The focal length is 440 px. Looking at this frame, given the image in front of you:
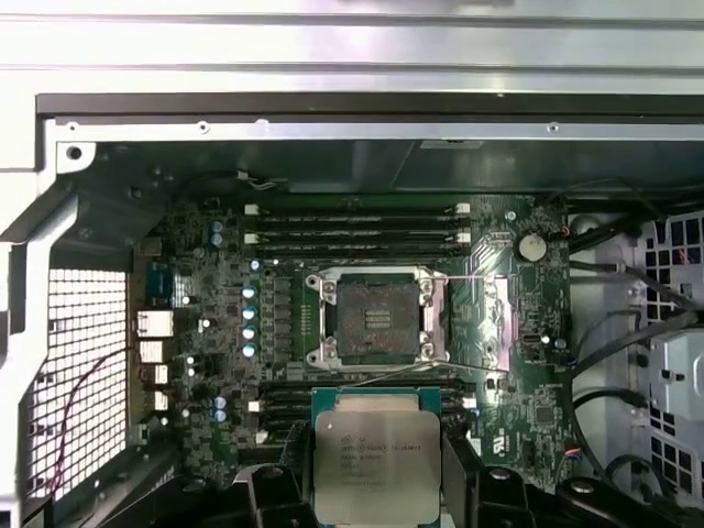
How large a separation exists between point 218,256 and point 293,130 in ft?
0.559

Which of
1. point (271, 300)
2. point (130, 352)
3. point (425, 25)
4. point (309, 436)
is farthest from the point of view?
point (425, 25)

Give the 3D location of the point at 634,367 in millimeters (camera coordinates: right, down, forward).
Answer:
(221, 76, 336)

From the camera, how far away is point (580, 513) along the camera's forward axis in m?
0.100

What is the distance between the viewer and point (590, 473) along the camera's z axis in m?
0.325

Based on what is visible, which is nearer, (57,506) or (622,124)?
(622,124)

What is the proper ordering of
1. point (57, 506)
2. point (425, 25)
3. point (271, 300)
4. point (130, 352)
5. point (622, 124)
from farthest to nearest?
point (425, 25), point (271, 300), point (130, 352), point (57, 506), point (622, 124)

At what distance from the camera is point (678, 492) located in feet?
0.985

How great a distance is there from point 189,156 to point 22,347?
0.116m

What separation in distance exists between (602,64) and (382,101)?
0.277 metres

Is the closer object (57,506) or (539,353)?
(57,506)

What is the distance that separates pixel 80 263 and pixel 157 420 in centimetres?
13.2

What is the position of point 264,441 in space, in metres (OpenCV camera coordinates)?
(-0.061, 0.122, 0.309)

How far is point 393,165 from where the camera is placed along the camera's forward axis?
0.821 feet

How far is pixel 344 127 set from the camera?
0.558ft

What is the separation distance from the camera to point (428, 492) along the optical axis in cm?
14.7

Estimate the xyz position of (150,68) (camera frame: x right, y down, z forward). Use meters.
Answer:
(-0.156, -0.157, 0.336)

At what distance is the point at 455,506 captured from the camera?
0.125 metres

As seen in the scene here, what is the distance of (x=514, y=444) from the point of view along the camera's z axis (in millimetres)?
317

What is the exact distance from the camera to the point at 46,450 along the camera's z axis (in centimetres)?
19.0

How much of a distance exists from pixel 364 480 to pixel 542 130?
148 mm

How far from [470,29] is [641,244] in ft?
0.710

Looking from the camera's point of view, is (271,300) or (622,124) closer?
(622,124)
